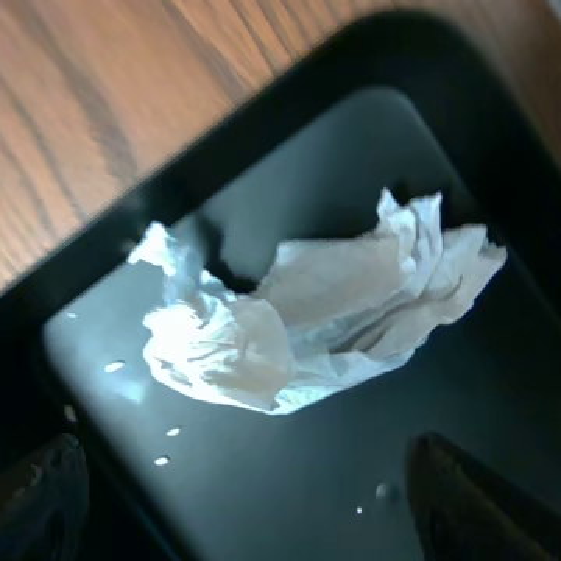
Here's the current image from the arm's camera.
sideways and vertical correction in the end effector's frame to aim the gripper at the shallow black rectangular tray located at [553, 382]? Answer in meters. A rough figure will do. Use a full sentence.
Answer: Aligning the claw with the shallow black rectangular tray located at [553, 382] in gripper coordinates takes 0.11m right and 0.04m down.
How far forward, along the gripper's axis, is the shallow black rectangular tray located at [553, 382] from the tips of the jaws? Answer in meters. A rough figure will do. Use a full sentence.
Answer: Along where the gripper points, the separation between its tips and the shallow black rectangular tray located at [553, 382] is 0.07m.
